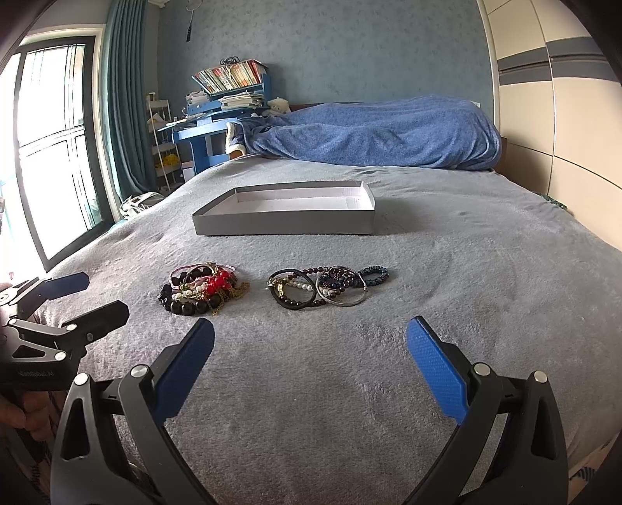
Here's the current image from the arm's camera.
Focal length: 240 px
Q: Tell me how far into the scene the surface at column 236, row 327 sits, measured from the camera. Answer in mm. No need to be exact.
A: 192
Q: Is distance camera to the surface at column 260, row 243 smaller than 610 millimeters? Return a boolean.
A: True
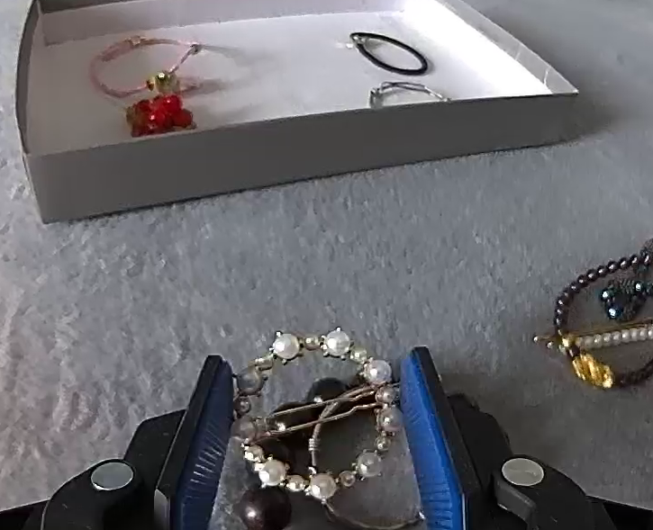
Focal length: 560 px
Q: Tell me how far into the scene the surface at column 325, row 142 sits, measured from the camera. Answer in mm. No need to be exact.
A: 236
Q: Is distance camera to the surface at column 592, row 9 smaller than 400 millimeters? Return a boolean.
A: False
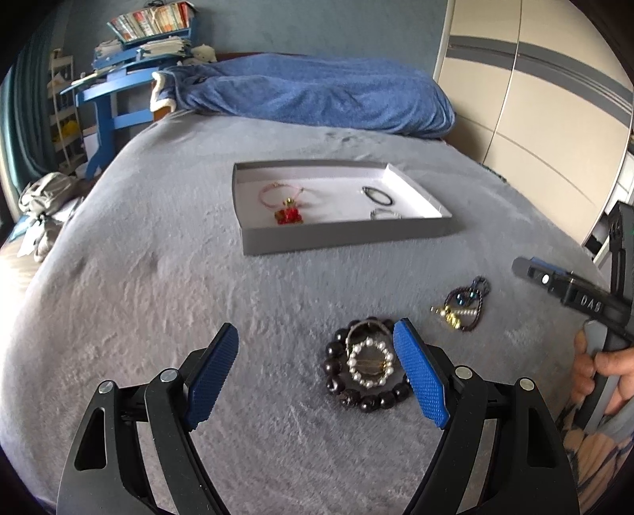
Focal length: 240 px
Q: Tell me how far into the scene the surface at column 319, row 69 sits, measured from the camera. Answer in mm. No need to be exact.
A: 914
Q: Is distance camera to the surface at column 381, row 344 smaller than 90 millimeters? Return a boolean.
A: False
